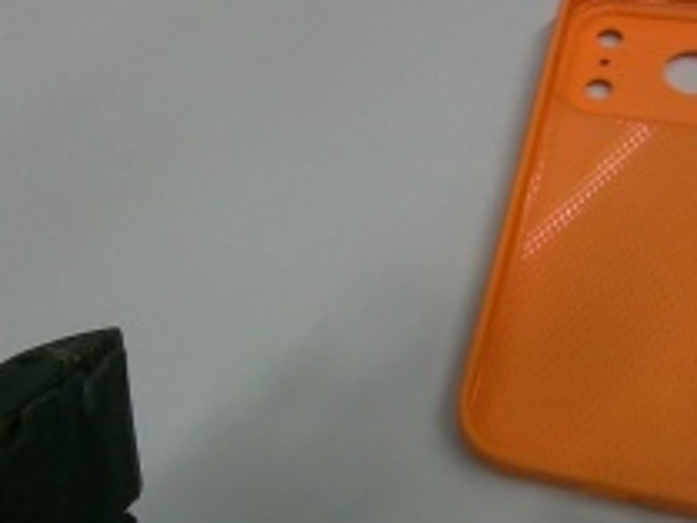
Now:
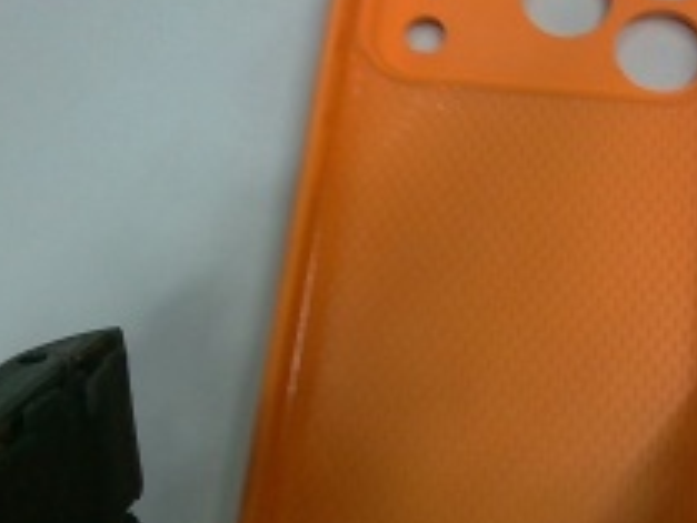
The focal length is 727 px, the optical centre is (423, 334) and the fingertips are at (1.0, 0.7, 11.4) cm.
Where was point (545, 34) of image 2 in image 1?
[678, 93]
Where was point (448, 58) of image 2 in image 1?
[613, 102]
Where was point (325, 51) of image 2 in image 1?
[536, 95]
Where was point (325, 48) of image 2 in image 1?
[536, 94]
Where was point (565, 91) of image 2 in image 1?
[689, 124]
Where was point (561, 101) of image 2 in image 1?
[687, 131]
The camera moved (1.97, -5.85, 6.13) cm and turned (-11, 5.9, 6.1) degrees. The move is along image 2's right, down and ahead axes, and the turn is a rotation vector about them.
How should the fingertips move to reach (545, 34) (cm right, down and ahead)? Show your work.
Same point in image 1: (678, 93)
Lens distortion: small
With the camera's turn undone = (678, 93) rotated by (11, -5.9, -6.1) degrees = (579, -89)
Parallax in y = -89 - 34 = -123 px
Pixels from centre = -89 - 334 = -423 px
Depth = (focal length * move down - pixels from centre * move ahead) / parallax = (727 * (-5.85) - (-423) * 6.13) / (-123) = (-4252.95 - (-2592.99)) / (-123) = -1659.96 / (-123) = 13.5 cm
Right of the camera = (x - centre x) * depth / focal length = (545 - 423) * 13.5 / 727 = 2.3 cm
Down from the camera = (y - centre y) * depth / focal length = (34 - 334) * 13.5 / 727 = -5.6 cm
Offset = (right, down, depth) - fingertips = (2.3, -5.6, 13.5) - (1.0, 0.7, 11.4) = (1.3, -6.3, 2.1) cm
Between the fingers? no
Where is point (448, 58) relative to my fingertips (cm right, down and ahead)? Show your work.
Same point in image 1: (613, 102)
Lens distortion: small
With the camera's turn undone = (613, 102) rotated by (11, -5.9, -6.1) degrees = (513, -74)
Parallax in y = -74 - 58 = -132 px
Pixels from centre = -74 - 334 = -408 px
Depth = (focal length * move down - pixels from centre * move ahead) / parallax = (727 * (-5.85) - (-408) * 6.13) / (-132) = (-4252.95 - (-2501.04)) / (-132) = -1751.91 / (-132) = 13.3 cm
Right of the camera = (x - centre x) * depth / focal length = (448 - 423) * 13.3 / 727 = 0.5 cm
Down from the camera = (y - centre y) * depth / focal length = (58 - 334) * 13.3 / 727 = -5.0 cm
Offset = (right, down, depth) - fingertips = (0.5, -5.0, 13.3) - (1.0, 0.7, 11.4) = (-0.5, -5.7, 1.9) cm
Between the fingers? no
